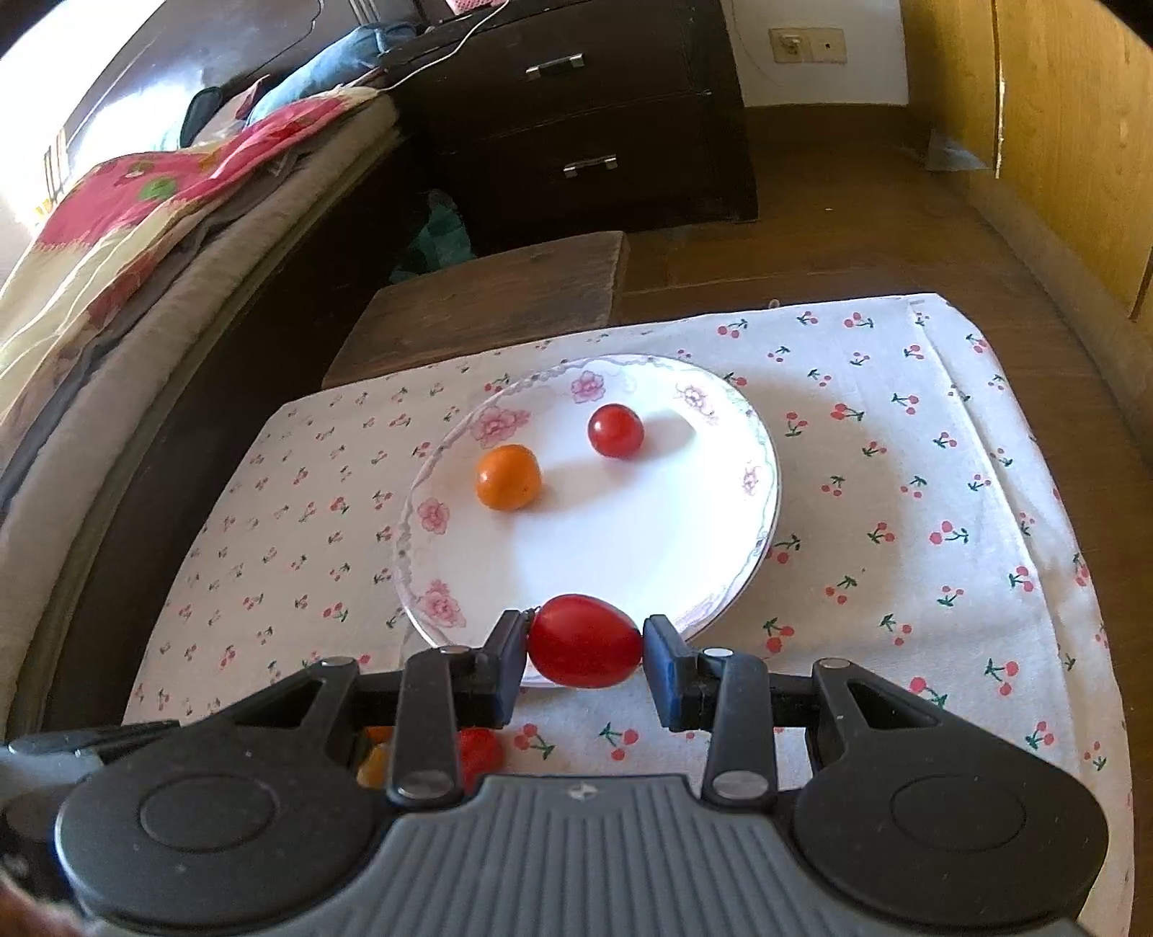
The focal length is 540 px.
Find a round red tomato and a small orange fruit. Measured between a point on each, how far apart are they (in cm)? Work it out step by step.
Round red tomato: pixel (615, 430), depth: about 27.0 cm
Small orange fruit: pixel (508, 477), depth: about 27.0 cm
Gap in the image plane: about 5.9 cm
Depth gap = 27.0 - 27.0 = 0.0 cm
Total distance = sqrt(gap in the image plane^2 + depth gap^2) = sqrt(5.9^2 + 0.0^2) = 5.9 cm
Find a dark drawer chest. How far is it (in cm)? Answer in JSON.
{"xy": [576, 122], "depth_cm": 73.2}
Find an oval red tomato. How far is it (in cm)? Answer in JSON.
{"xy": [586, 641], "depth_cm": 13.1}
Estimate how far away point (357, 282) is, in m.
0.654
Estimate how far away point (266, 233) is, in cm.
48.6
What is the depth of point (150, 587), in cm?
35.0
